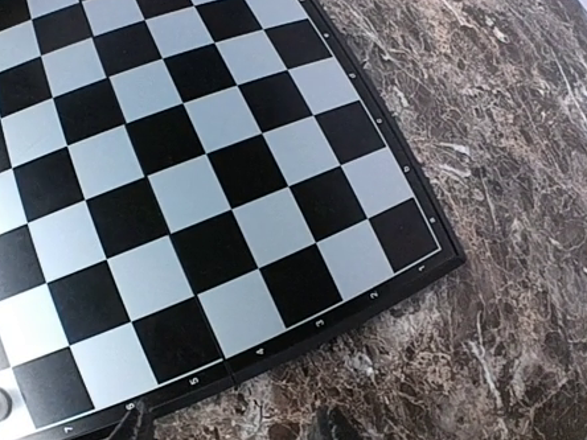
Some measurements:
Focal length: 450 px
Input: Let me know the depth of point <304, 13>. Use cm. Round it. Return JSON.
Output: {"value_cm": 26}
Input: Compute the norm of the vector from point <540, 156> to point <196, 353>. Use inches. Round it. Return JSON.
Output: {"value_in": 11}
